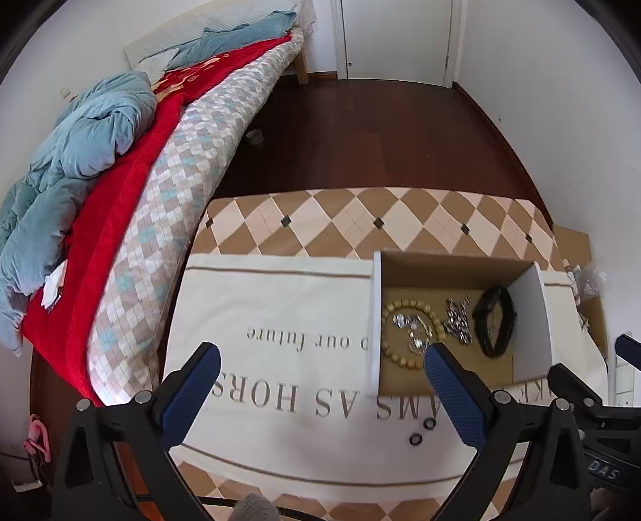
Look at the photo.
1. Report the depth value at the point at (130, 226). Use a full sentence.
The depth of the point at (130, 226) is 336 mm.
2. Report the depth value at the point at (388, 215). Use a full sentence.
The depth of the point at (388, 215) is 315 mm.
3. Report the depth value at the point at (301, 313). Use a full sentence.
The depth of the point at (301, 313) is 263 mm.
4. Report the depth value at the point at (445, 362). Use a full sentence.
The depth of the point at (445, 362) is 87 mm.
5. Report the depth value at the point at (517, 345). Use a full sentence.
The depth of the point at (517, 345) is 199 mm.
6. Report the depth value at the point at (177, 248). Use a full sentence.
The depth of the point at (177, 248) is 369 mm.
